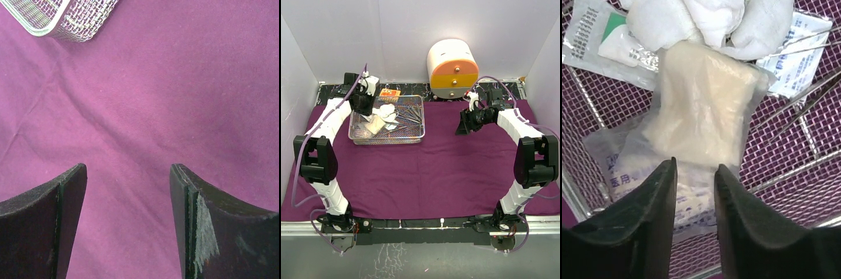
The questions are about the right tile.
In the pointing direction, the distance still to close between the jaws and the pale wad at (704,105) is 3.4 in.
